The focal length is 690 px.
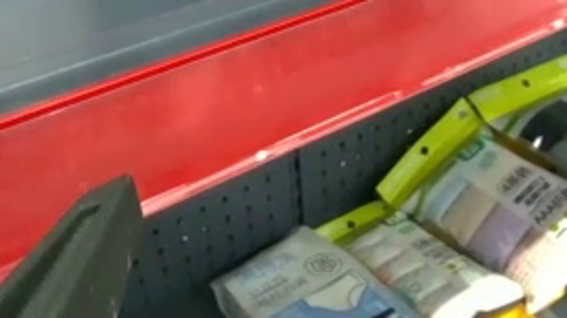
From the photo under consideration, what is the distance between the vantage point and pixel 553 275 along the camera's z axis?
0.626 metres

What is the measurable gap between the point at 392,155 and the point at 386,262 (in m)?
0.168

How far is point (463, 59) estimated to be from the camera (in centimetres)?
26.6

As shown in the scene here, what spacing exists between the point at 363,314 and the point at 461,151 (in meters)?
0.242

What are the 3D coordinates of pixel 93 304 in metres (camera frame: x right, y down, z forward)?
(-0.030, 0.023, 0.109)

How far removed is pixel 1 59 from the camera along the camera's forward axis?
0.212 meters

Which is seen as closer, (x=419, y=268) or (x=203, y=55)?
(x=203, y=55)

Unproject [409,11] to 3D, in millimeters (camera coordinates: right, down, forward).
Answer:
(45, -52, 251)

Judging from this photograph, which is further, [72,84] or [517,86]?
[517,86]

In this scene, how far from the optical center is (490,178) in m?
0.709

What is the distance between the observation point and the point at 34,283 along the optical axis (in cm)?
10.3

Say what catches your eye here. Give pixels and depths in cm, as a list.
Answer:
- shelf (275,49): 22.8 cm

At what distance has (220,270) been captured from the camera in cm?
73.3

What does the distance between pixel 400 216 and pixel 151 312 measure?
0.282 m

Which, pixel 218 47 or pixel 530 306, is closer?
pixel 218 47

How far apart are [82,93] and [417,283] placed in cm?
48.6

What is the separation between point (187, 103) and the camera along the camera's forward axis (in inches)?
8.55

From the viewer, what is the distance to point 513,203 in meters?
0.677
